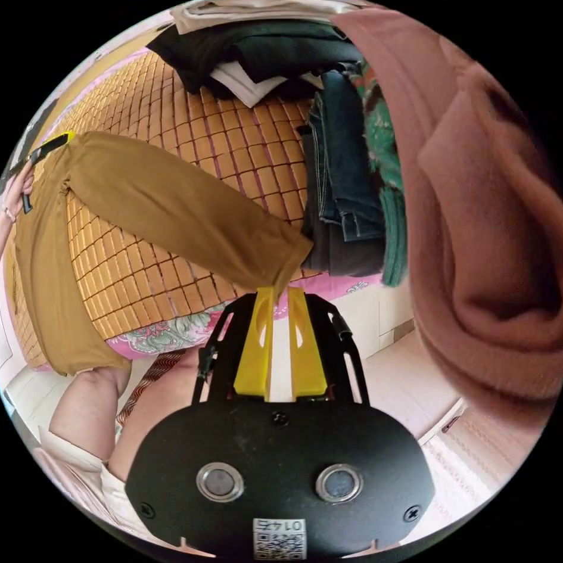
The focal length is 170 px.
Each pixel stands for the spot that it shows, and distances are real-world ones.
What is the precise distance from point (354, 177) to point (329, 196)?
0.039m

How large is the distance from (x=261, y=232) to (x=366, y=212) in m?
0.118

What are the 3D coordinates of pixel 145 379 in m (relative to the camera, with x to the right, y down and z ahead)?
(-0.459, 0.324, 0.392)

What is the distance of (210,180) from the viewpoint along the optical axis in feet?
0.575

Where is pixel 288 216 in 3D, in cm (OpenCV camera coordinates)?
(0.8, -8.0, 19.9)

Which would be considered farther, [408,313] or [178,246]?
[408,313]

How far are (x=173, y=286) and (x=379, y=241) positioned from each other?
0.251 m

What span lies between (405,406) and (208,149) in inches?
43.27

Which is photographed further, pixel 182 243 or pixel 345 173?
pixel 182 243

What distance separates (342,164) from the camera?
117 mm

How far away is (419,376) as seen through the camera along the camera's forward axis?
0.631 m

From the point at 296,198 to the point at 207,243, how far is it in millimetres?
123

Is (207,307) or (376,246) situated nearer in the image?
(376,246)

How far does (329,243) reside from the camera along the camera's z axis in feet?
0.582

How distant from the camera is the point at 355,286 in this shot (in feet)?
0.820

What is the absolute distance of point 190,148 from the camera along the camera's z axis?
0.531 feet

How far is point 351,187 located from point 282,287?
0.440ft

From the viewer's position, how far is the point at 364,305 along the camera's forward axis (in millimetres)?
794

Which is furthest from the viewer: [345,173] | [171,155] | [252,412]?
[171,155]

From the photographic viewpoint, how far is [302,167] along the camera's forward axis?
0.619 ft

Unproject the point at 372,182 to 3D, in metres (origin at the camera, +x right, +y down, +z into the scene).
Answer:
(0.073, -0.081, 0.112)

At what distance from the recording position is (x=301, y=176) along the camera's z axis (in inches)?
7.52

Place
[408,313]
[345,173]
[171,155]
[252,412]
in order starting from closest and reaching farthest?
1. [252,412]
2. [345,173]
3. [171,155]
4. [408,313]
